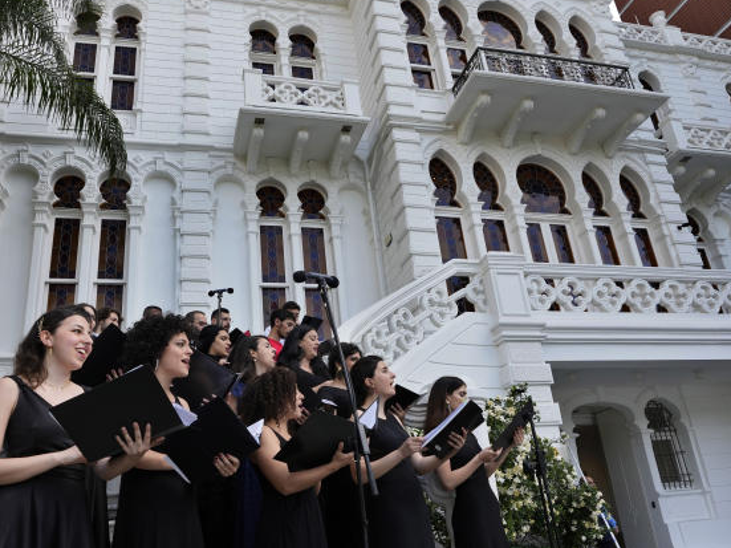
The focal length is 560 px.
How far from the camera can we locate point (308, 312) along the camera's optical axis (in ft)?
37.8

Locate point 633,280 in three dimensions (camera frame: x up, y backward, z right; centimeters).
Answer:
(-17, -983, 436)

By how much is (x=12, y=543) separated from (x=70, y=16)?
1418 centimetres

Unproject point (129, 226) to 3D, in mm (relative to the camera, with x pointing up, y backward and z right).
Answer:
(940, -11016, -4776)

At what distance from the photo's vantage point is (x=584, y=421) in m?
12.9

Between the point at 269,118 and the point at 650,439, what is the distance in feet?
33.5

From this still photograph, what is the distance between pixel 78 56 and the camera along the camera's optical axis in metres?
12.8

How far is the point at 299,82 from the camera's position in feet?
40.0

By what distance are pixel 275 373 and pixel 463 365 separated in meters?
5.09

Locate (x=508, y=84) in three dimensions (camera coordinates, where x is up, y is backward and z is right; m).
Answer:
(3.91, -12.67, 2.92)

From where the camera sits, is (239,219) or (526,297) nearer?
(526,297)

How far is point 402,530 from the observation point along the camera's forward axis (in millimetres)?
3061

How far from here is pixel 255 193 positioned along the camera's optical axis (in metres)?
12.2

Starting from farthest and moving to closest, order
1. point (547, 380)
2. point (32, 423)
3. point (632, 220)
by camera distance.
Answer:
point (632, 220), point (547, 380), point (32, 423)

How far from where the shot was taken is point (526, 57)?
13.5m

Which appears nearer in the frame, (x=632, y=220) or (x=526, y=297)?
(x=526, y=297)

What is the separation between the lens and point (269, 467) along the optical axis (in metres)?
2.70

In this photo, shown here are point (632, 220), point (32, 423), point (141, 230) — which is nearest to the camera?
point (32, 423)

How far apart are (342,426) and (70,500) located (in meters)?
1.20

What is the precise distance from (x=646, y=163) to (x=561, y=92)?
308 centimetres

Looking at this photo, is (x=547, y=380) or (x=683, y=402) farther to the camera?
(x=683, y=402)

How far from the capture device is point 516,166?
532 inches

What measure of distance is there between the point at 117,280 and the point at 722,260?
14.5 meters
